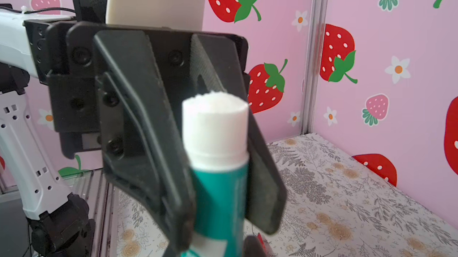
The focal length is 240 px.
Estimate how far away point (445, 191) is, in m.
0.55
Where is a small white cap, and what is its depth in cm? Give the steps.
Position in the image: (215, 113)
Edge pixels: (182, 131), (247, 131)
Apparent size = 247 - 182 = 65 px
True size ≈ 1.8 cm
Depth = focal length · true size / apparent size = 240 · 1.8 / 65 = 6.6 cm
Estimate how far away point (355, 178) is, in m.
0.69
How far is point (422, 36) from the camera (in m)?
0.55
